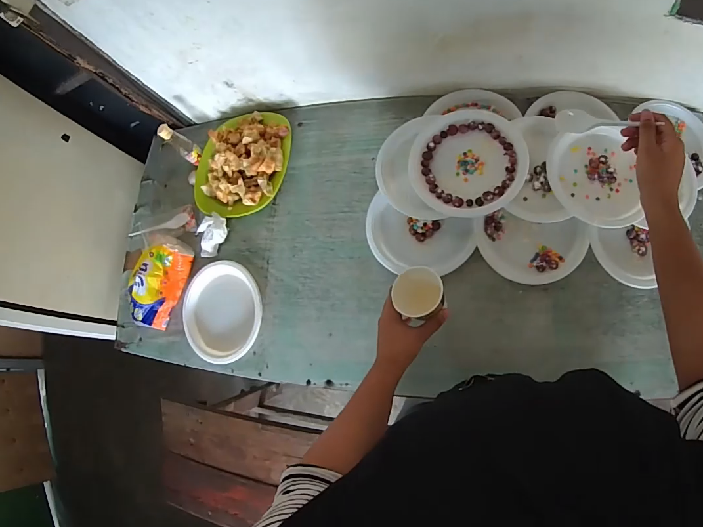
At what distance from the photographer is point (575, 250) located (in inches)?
24.56

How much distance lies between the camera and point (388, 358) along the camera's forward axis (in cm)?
55.8

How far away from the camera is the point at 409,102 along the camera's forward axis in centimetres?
80.0

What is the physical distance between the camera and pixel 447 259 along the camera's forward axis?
690 millimetres

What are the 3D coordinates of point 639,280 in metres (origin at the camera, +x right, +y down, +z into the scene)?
(0.503, 0.030, 0.582)

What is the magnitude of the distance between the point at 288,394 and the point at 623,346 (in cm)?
128.8

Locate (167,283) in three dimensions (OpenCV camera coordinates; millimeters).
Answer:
(-419, 42, 846)

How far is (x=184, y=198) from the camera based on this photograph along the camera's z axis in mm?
974

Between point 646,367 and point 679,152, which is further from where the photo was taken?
point 646,367

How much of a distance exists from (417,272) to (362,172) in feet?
1.030

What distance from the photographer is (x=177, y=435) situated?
1097 millimetres

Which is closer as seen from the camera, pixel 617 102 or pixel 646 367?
pixel 646 367

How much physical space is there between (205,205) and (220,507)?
82.8cm

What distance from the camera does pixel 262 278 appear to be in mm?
817

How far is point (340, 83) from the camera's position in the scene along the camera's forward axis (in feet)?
2.605

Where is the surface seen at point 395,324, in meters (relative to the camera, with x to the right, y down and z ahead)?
(0.064, 0.090, 0.591)

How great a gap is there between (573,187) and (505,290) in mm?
217

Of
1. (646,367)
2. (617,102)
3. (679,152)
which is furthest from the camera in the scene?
(617,102)

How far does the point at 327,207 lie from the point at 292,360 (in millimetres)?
307

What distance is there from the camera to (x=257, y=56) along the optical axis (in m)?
0.706

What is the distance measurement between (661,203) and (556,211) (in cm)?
29.0

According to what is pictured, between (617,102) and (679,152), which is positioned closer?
(679,152)

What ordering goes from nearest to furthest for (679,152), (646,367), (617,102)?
(679,152) < (646,367) < (617,102)
